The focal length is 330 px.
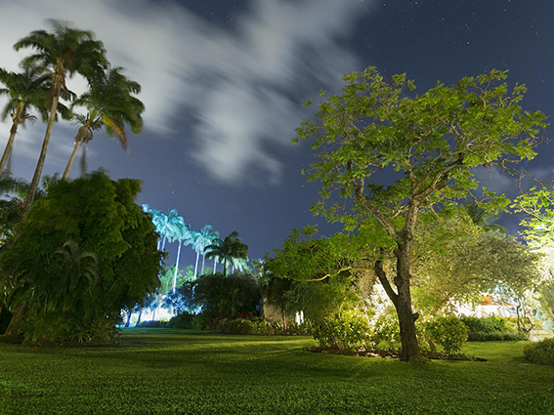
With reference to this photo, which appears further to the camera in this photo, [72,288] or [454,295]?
[454,295]

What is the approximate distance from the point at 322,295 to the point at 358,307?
1.83m

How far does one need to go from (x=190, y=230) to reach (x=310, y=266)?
222 ft

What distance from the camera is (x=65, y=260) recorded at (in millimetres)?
10239

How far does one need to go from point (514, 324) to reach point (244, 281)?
24700 mm

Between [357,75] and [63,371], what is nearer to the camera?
[63,371]

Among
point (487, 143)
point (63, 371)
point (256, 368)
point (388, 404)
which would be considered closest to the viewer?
point (388, 404)

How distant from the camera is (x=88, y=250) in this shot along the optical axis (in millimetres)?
10754

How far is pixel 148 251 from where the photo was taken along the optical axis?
12.7 meters

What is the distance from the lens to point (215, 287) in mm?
36063

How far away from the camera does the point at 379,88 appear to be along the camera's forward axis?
401 inches

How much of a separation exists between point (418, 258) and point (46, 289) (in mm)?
12470

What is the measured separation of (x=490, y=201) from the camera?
10.6m

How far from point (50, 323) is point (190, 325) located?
2976 cm

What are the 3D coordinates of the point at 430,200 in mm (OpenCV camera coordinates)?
(5055, -223, 11396)

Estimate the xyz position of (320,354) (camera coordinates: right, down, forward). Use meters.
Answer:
(1.39, 4.79, 10.89)

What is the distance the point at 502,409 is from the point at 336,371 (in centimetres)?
350

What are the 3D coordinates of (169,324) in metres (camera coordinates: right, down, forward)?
(-13.90, 15.09, 41.89)

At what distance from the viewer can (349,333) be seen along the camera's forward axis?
37.7 feet

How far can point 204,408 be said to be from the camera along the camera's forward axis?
3842 mm

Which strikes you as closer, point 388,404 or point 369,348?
point 388,404

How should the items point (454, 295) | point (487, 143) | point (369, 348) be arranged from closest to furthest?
point (487, 143), point (369, 348), point (454, 295)

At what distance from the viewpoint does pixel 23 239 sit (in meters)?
10.6
